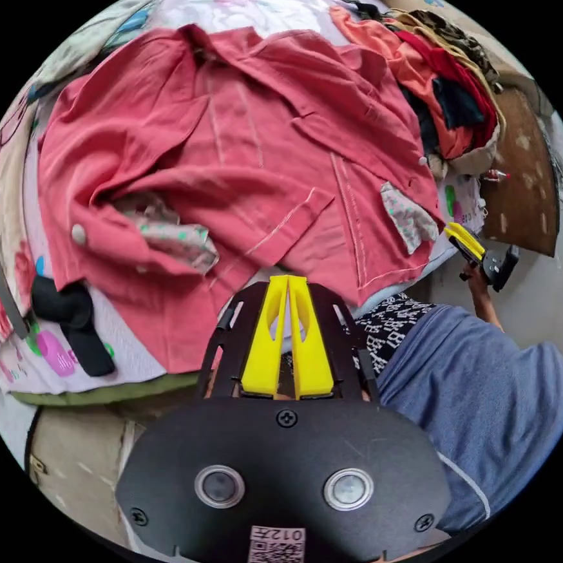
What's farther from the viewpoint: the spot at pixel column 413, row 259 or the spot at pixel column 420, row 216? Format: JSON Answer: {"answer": "spot at pixel column 413, row 259"}
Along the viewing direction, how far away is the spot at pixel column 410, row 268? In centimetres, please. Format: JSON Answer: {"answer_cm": 37.3}
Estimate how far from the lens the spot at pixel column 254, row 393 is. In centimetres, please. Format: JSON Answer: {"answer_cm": 6.1}
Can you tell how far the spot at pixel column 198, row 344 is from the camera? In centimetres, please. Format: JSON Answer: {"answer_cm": 25.6}
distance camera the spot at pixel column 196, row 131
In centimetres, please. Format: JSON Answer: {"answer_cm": 19.1}
